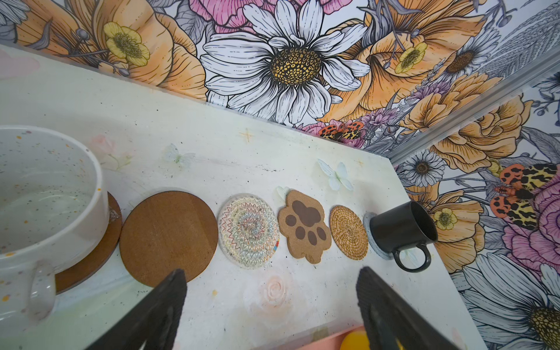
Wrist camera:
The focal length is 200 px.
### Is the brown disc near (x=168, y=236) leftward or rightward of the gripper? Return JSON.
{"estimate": "left"}

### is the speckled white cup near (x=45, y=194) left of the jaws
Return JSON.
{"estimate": true}

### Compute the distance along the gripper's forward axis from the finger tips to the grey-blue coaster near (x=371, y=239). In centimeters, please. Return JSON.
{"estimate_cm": 26.3}

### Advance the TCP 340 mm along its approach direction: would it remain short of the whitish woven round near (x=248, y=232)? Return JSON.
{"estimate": false}

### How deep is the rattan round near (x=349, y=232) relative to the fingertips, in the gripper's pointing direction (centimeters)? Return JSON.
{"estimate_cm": 25.3}

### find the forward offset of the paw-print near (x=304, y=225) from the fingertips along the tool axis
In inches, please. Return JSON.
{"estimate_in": 8.5}

